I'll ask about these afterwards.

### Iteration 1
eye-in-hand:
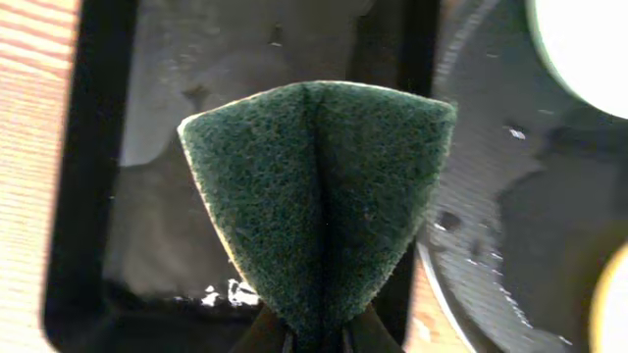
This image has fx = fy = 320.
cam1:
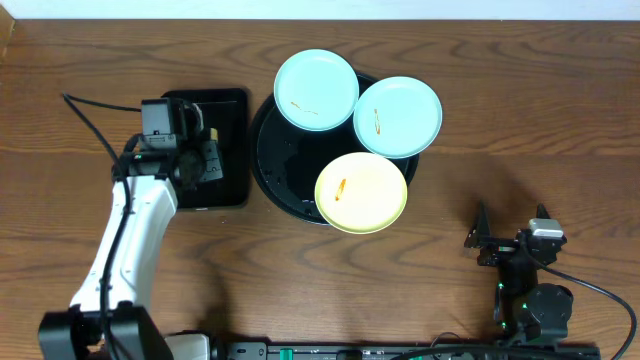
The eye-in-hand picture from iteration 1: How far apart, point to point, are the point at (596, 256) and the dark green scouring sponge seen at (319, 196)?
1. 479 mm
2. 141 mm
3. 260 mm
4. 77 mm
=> 3

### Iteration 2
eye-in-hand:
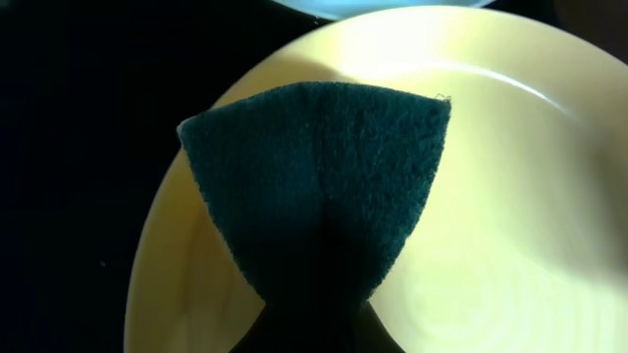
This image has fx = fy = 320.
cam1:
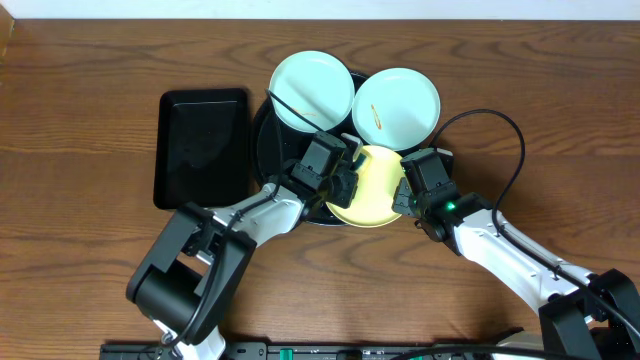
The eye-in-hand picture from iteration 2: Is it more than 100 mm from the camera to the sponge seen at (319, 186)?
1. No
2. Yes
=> 1
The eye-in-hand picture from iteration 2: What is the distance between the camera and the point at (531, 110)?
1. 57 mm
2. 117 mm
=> 2
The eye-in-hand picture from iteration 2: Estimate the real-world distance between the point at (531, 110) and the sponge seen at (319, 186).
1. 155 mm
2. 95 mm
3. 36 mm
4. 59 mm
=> 2
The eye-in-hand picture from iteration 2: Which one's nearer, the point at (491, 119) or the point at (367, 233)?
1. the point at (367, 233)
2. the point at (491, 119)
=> 1
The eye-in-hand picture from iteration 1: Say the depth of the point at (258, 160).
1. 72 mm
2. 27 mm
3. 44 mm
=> 1
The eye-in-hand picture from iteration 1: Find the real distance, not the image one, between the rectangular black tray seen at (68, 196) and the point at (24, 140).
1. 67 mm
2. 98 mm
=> 1
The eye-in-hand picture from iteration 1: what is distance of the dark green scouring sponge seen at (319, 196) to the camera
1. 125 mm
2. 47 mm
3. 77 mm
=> 3
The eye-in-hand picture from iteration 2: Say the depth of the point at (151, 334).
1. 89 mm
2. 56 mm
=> 1
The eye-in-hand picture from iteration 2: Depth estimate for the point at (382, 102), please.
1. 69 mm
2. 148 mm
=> 1
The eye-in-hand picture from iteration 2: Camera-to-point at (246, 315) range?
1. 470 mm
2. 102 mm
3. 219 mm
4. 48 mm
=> 2
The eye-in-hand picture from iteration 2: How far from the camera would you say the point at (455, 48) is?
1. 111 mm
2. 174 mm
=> 1
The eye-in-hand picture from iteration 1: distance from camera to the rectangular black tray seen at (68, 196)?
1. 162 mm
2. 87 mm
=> 1
